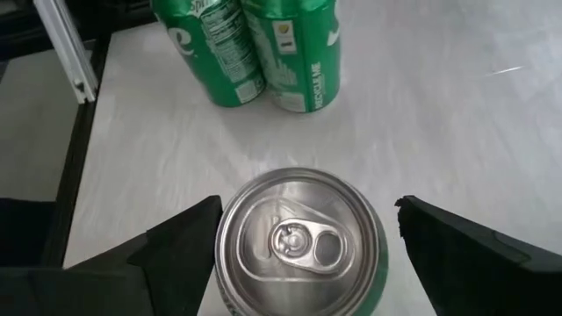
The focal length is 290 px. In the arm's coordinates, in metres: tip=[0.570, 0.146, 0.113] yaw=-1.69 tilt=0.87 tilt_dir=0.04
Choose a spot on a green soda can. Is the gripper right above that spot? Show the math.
Green soda can: pixel (293, 25)
Spot straight below the gripper: (312, 207)
Gap right in the image ≈ -0.008 m
Gap up in the image ≈ 0.121 m
Image right, in the arm's axes = (cos(yaw), sin(yaw)) = (cos(-1.69), sin(-1.69)) = (-0.119, -0.993)
Image up, in the arm's axes = (-sin(yaw), cos(yaw)) = (0.993, -0.119)
Move = gap right × image right + gap up × image up = -0.008 × (-0.119, -0.993) + 0.121 × (0.993, -0.119) = (0.121, -0.006) m
Goal = tip + move = (0.570, 0.146) + (0.121, -0.006) = (0.691, 0.140) m
Distance to move = √(0.121² + (-0.006)²) = 0.121 m
Lined up (within 0.02 m)? 0.121 ≥ 0.02, so no
